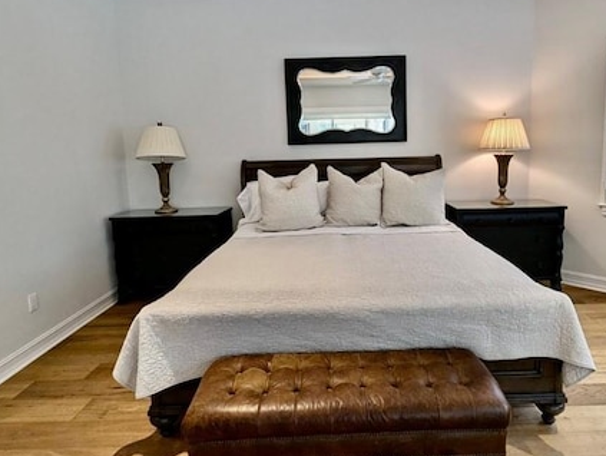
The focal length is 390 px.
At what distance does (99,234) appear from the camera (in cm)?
355

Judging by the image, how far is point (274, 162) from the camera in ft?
12.1

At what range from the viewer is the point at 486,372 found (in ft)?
5.11

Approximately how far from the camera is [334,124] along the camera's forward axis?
145 inches

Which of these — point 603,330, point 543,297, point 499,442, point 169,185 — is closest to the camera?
point 499,442

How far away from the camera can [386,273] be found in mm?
2065

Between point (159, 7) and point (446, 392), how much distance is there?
12.7ft

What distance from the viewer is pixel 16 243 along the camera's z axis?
2.68 meters

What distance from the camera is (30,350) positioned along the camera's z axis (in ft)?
9.23

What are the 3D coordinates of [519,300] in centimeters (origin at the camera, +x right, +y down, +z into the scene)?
(96, 31, 170)

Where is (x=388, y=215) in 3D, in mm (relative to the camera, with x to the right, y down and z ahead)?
(690, -107, 3072)

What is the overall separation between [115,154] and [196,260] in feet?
4.20

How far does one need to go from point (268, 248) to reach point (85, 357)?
1.40 meters

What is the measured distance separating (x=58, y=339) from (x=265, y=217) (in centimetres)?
167

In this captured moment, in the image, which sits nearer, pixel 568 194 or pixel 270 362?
pixel 270 362

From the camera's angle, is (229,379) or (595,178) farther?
(595,178)

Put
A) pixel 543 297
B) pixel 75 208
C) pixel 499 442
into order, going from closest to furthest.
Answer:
pixel 499 442
pixel 543 297
pixel 75 208

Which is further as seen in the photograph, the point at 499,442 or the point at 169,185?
the point at 169,185

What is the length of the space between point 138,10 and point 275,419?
3727 mm

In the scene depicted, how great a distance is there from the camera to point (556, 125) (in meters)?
3.41

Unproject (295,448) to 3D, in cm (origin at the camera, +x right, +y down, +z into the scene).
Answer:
(-2, 76, 148)

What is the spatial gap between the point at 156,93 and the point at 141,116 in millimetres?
267

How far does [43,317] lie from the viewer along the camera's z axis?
293cm
